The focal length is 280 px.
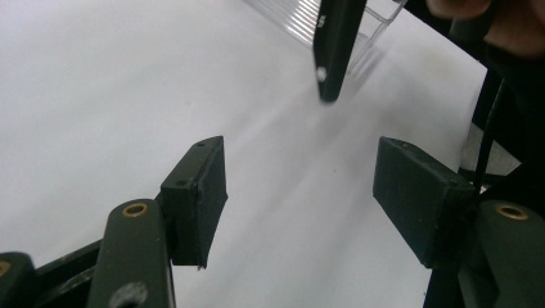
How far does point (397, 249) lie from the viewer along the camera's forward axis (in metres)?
0.233

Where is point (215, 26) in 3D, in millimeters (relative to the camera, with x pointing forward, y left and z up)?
(292, 60, 135)

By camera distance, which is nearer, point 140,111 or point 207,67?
point 140,111

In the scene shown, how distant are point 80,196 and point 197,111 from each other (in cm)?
10.5

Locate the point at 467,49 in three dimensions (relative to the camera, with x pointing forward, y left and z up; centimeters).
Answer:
(45.4, -31.9, 17.2)

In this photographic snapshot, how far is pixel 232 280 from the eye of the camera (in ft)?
0.595

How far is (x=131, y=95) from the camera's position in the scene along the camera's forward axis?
0.223 metres

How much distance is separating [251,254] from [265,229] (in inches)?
0.84

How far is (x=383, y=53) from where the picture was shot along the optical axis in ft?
1.215

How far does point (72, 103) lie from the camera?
20.4cm

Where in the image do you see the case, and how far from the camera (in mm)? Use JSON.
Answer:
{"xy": [333, 44], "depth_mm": 156}

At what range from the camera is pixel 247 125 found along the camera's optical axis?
0.244 m

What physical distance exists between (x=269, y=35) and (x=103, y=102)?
0.186 metres

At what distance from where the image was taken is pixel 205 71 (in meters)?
0.259

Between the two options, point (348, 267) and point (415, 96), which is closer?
point (348, 267)

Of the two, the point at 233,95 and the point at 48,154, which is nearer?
the point at 48,154

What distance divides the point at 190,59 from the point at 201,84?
0.030 meters

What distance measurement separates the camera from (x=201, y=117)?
0.764ft
